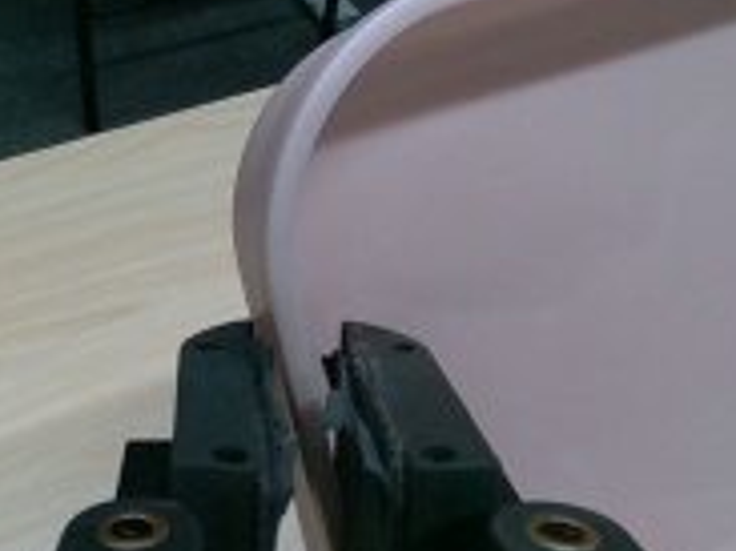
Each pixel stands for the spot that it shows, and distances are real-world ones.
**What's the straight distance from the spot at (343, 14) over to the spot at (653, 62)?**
roughly 150.1 cm

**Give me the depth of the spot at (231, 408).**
roughly 8.7 cm

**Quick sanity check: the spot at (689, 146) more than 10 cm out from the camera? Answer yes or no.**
yes

